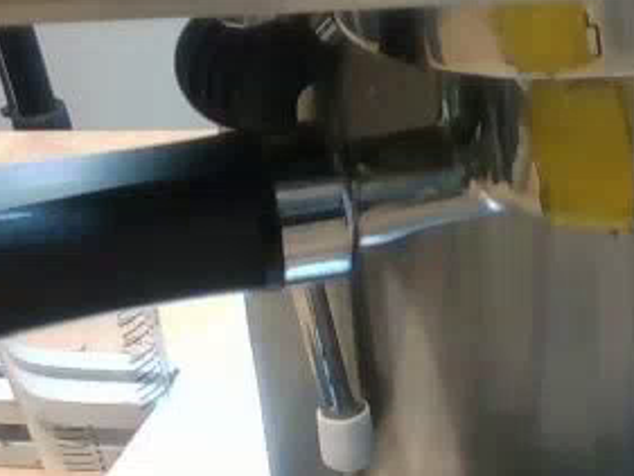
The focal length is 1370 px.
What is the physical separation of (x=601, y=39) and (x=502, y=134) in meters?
0.06

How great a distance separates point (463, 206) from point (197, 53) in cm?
7.5

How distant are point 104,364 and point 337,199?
7.41 inches

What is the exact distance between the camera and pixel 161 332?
1.413ft

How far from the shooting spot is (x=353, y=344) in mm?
326

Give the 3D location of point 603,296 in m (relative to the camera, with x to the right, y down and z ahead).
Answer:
(0.063, 0.013, 0.299)

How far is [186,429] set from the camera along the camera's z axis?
407mm

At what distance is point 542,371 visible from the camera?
0.31m

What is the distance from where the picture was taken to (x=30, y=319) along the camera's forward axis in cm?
21.7

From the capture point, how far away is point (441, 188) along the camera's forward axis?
0.24 metres

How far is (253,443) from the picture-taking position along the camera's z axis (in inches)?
15.49

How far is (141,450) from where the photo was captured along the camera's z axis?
0.40 metres

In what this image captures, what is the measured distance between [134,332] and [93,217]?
7.66 inches

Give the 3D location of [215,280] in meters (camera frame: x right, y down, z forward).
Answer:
(-0.017, 0.007, 0.233)

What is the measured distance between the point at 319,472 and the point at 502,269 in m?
0.08

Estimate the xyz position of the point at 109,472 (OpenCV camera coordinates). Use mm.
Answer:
(-57, 66, 397)

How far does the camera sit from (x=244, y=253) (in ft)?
0.76

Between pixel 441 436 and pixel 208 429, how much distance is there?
0.10 meters
